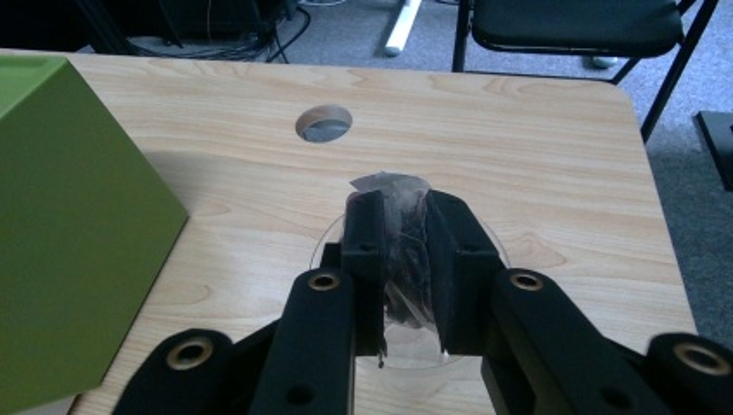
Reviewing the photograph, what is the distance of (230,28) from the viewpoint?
56.51 inches

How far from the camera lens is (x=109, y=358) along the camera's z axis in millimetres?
211

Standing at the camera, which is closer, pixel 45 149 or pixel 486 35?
pixel 45 149

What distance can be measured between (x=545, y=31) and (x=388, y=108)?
51.7 centimetres

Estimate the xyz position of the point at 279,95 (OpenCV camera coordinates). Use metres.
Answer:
(-0.082, -0.105, 0.356)

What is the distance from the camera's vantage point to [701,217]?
890 millimetres

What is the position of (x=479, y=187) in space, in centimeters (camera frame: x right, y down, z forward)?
(8.0, -1.4, 26.6)

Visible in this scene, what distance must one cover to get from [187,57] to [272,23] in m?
0.36

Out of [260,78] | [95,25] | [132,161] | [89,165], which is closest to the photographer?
[89,165]

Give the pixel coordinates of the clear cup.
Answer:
[405, 346]

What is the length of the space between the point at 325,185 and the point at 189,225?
10.3 cm

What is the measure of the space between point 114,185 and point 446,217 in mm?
197

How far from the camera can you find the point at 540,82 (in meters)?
0.33

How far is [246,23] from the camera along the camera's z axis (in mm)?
1437

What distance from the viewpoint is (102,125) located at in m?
0.20

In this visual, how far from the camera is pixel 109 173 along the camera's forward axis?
0.20 metres

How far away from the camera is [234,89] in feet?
1.22

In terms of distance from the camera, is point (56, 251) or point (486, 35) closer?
point (56, 251)

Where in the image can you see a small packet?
[403, 251]
